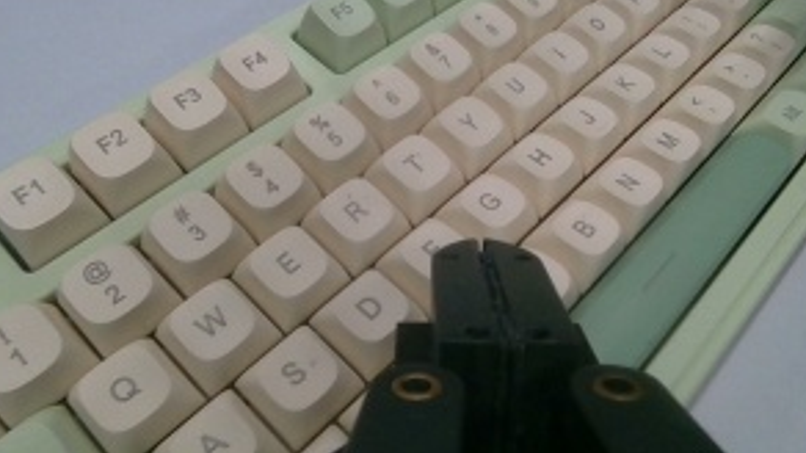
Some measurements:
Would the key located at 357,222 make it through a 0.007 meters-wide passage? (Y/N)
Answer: N.
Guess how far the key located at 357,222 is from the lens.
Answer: 130 millimeters.
